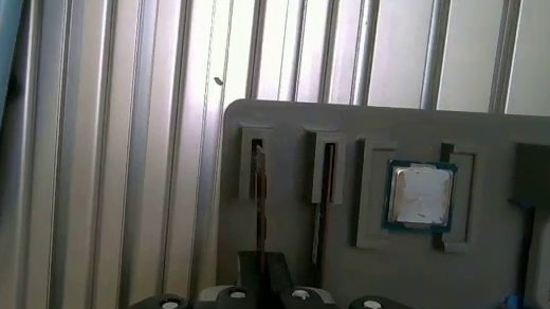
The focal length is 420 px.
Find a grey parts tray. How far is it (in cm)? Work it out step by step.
Position in the image: (455, 274)
Edge pixels: (220, 208), (528, 226)
Span in pixels = √((528 − 220)² + (226 − 208)²) = 309 px
True span ≈ 17.1 cm
Depth = focal length × true span / span in pixels = 420 × 17.1 / 309 = 23.2 cm
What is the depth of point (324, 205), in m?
0.207
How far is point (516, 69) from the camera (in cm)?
23.1
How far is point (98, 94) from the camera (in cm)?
22.9
